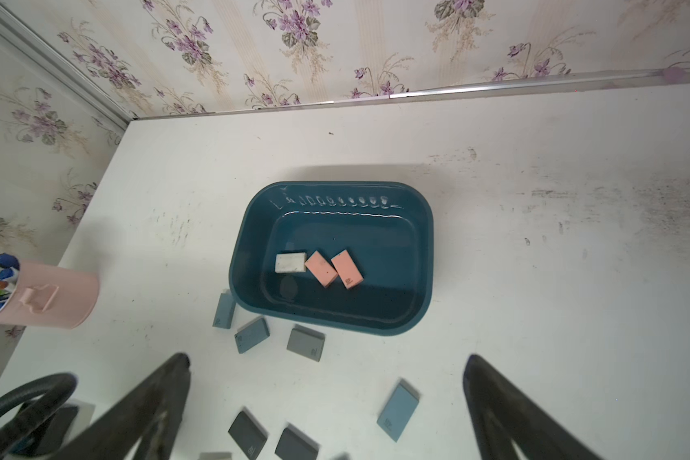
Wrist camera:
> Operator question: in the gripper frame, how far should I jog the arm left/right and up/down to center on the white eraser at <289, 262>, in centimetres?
4.6 centimeters left, 14.4 centimeters down
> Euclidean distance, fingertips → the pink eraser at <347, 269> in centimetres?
27.0 centimeters
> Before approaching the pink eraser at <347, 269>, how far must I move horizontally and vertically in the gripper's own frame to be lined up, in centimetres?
3.2 centimeters right, 13.4 centimeters down
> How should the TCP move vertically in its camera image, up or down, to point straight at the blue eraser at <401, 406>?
down
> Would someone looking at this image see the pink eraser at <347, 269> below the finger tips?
no
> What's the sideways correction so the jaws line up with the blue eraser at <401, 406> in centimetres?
8.5 centimeters right
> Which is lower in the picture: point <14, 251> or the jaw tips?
the jaw tips
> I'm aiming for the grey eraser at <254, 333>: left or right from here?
left
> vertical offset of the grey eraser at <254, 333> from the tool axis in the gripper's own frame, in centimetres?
21.2 centimeters down
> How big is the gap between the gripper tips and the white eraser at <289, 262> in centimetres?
29.9 centimeters
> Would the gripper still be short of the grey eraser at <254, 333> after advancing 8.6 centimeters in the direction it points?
yes
